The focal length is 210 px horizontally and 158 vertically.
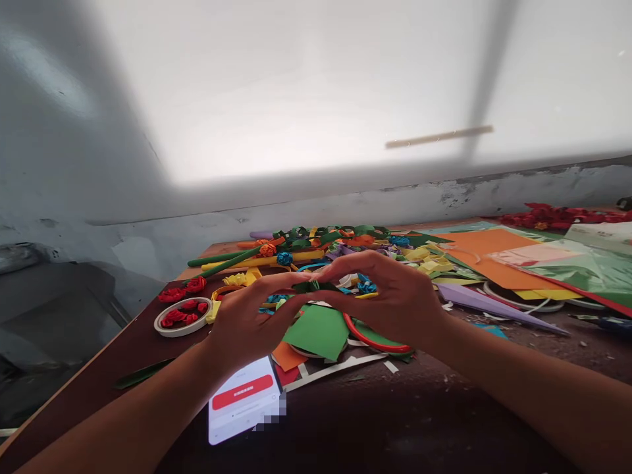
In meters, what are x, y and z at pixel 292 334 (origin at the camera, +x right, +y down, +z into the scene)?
(-0.033, 0.175, 0.279)

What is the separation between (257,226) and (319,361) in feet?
1.89

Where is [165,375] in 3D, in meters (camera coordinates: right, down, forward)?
(-0.135, 0.164, 0.175)

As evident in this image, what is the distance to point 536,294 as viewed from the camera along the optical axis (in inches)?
13.26

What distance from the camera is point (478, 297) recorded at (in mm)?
339

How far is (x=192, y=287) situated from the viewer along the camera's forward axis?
40.4cm

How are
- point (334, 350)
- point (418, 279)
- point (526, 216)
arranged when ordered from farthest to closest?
point (526, 216) → point (334, 350) → point (418, 279)

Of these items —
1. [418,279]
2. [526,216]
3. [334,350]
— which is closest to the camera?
[418,279]

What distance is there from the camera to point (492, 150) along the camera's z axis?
2.191ft

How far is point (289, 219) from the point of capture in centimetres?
73.0

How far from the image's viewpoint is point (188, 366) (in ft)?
0.58

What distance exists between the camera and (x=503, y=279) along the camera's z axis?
1.225 ft

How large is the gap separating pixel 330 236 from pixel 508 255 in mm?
357

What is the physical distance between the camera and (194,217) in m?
0.68

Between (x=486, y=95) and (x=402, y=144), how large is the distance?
0.23 meters

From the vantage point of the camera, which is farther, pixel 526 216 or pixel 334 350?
pixel 526 216

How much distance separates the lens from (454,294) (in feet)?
1.15

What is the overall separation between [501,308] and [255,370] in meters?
0.35

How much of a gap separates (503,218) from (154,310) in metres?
1.00

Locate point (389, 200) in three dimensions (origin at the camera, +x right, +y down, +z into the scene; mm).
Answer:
(254, -168, 750)

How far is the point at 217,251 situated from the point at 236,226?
13.7 cm

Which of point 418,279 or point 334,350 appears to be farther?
point 334,350
